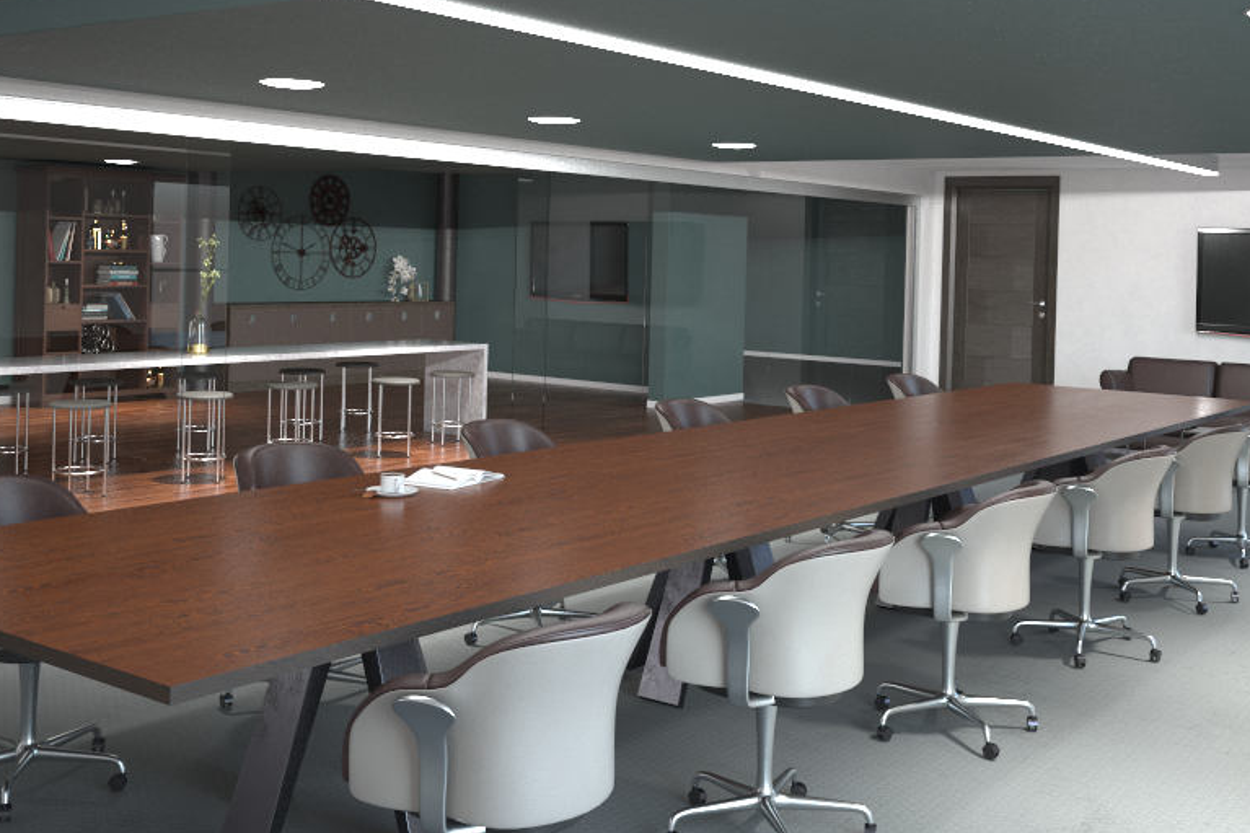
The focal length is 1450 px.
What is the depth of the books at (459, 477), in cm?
432.0
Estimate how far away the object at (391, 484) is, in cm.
405.4
